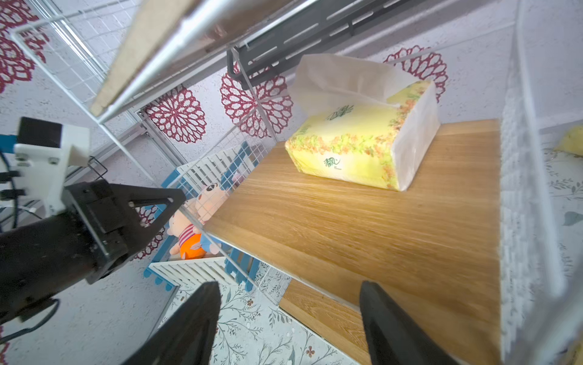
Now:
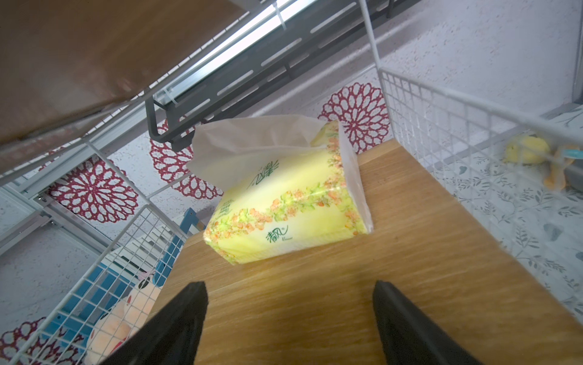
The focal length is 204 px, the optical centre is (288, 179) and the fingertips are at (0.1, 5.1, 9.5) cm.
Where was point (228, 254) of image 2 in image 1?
[297, 162]
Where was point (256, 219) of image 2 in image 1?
[320, 146]
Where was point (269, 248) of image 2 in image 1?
[324, 170]
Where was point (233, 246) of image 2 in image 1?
[301, 158]
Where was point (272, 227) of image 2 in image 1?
[329, 155]
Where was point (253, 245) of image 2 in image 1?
[314, 163]
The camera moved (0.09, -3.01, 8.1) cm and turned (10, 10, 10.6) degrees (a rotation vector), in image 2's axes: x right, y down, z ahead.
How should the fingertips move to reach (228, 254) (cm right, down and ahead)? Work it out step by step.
Match in image 1: (297, 162)
Lens distortion: small, but non-square pixels can throw off triangulation
Depth ~ 18.4 cm
Right of the camera ~ -5.5 cm
Down from the camera ~ 6.3 cm
Offset = (right, down, depth) - fingertips = (-5.5, 6.3, 18.4) - (0.1, 5.1, 9.5) = (-5.6, 1.2, 8.9) cm
If I closed now, would that point be between the fingertips? no
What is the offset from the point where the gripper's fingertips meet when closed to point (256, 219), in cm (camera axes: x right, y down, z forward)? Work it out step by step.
Match in image 1: (320, 146)
Lens distortion: small, but non-square pixels can throw off triangulation
Depth ~ 15.7 cm
Right of the camera ~ -2.5 cm
Down from the camera ~ 2.9 cm
Offset = (right, down, depth) - fingertips = (-2.5, 2.9, 15.7) - (0.1, 5.1, 9.5) = (-2.6, -2.2, 6.2) cm
If I closed now, would that point be between the fingertips? no
